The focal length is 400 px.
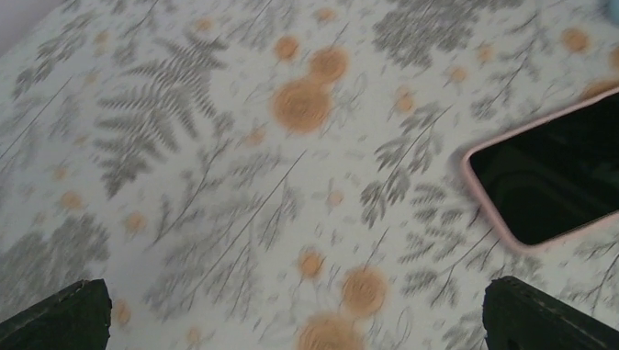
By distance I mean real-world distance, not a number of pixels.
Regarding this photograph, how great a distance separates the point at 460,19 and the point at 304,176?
18.0 centimetres

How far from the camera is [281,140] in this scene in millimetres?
299

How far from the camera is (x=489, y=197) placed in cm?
26.3

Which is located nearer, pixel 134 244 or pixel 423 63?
pixel 134 244

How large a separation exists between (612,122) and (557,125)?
34mm

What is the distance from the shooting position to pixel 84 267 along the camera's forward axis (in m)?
0.28

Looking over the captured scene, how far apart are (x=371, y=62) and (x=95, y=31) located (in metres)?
0.25

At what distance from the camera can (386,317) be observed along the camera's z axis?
25.6 cm

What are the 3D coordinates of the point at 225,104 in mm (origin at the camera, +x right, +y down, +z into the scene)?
(-67, -57, 313)

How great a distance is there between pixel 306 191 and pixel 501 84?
0.545 ft

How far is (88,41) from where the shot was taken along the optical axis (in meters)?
0.34

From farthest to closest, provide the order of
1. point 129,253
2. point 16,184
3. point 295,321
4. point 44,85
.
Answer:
point 44,85
point 16,184
point 129,253
point 295,321

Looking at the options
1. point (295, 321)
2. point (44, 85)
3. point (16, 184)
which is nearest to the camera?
point (295, 321)

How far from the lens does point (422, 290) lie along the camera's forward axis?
0.850 ft

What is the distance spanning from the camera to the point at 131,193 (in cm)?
29.5

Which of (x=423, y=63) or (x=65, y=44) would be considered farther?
(x=65, y=44)

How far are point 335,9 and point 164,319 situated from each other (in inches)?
10.80

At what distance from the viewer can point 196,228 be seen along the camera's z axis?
0.28 meters

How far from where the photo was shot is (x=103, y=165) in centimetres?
30.5

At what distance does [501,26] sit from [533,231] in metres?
0.17

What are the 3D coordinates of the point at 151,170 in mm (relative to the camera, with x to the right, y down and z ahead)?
(-122, -4, 300)

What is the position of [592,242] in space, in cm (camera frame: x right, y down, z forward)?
(17.8, 4.2, 26.1)
